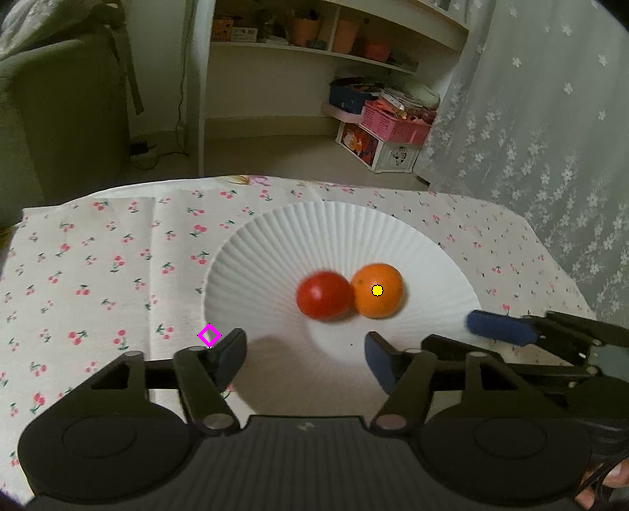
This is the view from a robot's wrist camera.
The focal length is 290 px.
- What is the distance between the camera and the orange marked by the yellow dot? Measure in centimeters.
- ~20.9cm
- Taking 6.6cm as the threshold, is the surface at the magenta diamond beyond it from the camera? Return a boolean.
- true
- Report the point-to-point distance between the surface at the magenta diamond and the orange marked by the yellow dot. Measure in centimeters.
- ~12.1cm
